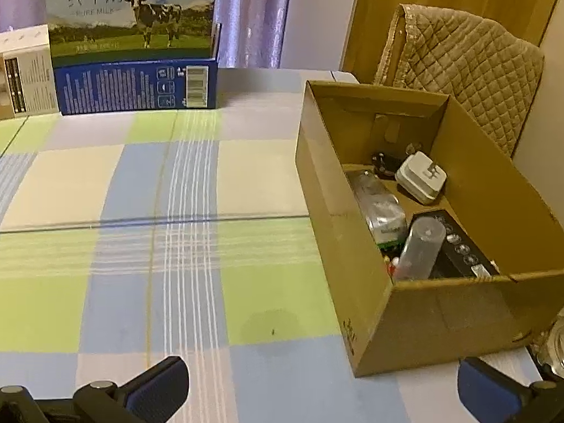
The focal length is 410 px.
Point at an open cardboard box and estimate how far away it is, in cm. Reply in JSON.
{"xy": [452, 319], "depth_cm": 33.0}
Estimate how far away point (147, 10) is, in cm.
50.2
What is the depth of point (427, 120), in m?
0.571
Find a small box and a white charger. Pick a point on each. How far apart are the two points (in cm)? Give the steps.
Small box: at (12, 76), depth ≈ 50.4 cm
White charger: at (422, 178), depth ≈ 54.8 cm
Gap across the image ≈ 69.6 cm
Depth gap = 54.8 - 50.4 = 4.4 cm
Total distance = √(gap across the image² + depth gap²) = √(69.6² + 4.4²) = 69.7 cm
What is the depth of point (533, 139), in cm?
95.4
